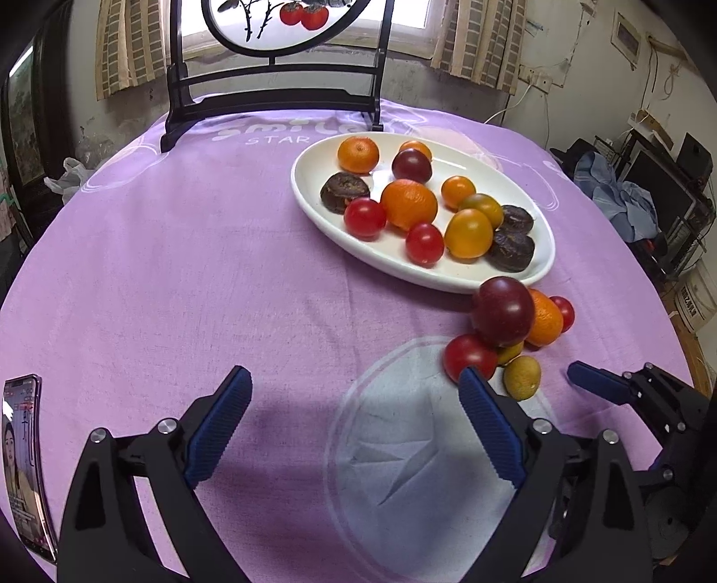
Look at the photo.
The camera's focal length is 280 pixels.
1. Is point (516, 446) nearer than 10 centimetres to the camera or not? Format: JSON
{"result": true}
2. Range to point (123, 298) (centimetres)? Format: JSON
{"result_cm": 15.5}
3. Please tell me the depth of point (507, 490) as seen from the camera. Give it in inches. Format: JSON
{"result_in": 4.3}
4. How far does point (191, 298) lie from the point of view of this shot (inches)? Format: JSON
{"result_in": 6.5}
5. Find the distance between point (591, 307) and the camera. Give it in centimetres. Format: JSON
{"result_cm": 20.3}
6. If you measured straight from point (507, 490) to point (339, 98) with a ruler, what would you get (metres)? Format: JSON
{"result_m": 0.512}
